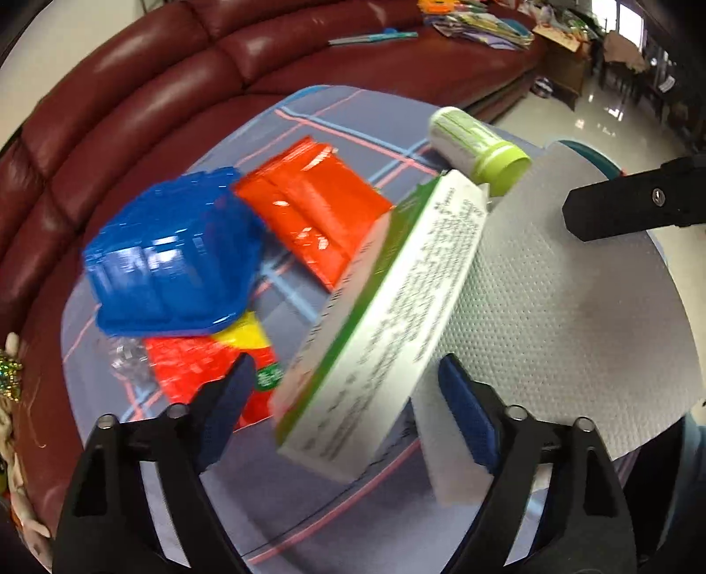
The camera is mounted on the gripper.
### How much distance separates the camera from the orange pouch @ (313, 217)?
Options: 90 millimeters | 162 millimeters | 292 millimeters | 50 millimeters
162 millimeters

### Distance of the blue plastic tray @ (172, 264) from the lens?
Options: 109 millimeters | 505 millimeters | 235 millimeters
109 millimeters

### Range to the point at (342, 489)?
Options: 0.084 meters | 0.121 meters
0.121 meters

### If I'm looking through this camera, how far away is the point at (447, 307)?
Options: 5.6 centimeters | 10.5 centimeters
10.5 centimeters

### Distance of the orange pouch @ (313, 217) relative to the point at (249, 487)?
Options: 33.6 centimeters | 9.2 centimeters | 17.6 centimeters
17.6 centimeters

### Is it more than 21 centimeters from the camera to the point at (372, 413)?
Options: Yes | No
No

